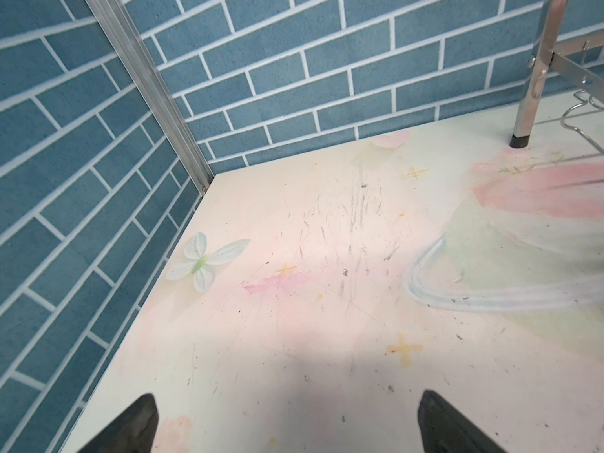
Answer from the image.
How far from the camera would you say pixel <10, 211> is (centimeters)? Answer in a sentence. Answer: It's 25 centimeters away.
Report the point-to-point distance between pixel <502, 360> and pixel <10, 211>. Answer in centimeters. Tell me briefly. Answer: Around 45 centimeters.
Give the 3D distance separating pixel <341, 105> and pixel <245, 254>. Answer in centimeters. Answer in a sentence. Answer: The distance is about 29 centimeters.
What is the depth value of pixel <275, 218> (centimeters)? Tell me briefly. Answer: Close to 37 centimeters.
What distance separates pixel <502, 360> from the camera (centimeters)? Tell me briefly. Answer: Looks like 18 centimeters.
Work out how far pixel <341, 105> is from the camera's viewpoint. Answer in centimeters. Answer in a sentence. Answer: The depth is 46 centimeters.
